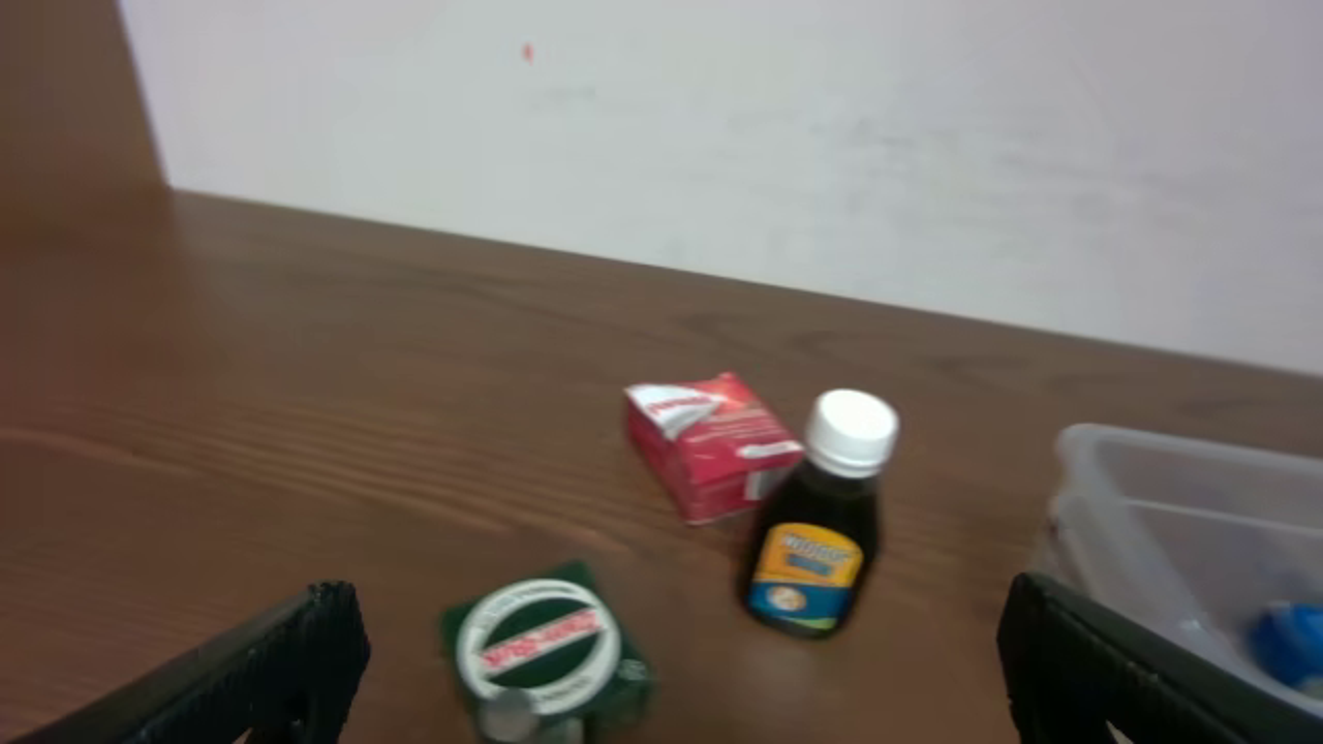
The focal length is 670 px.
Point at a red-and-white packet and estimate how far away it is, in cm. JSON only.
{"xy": [718, 447], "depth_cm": 34.4}
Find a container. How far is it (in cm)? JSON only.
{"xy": [1183, 538], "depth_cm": 29.9}
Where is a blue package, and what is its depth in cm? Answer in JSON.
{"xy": [1284, 637], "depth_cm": 29.4}
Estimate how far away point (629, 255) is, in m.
0.615
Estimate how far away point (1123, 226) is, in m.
0.544
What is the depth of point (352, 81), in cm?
56.6
